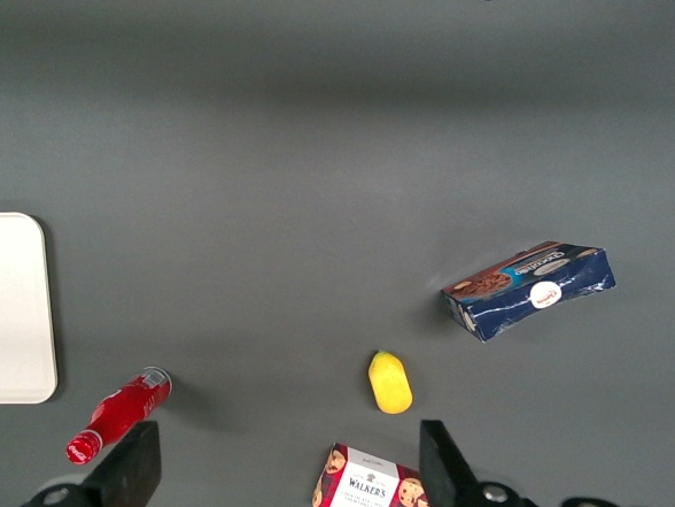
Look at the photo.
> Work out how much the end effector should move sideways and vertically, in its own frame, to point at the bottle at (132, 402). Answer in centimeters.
Move 20.6 centimeters to the left and 14.3 centimeters down.
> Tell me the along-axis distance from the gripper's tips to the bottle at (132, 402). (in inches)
That'd be 13.8 inches.
